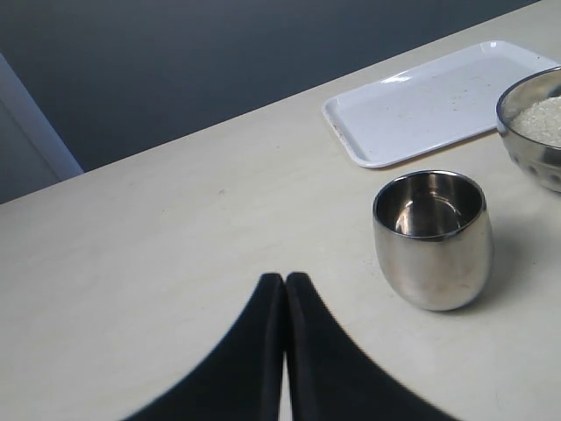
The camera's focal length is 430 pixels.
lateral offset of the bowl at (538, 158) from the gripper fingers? 7.4 inches right
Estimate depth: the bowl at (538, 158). 12.5 inches
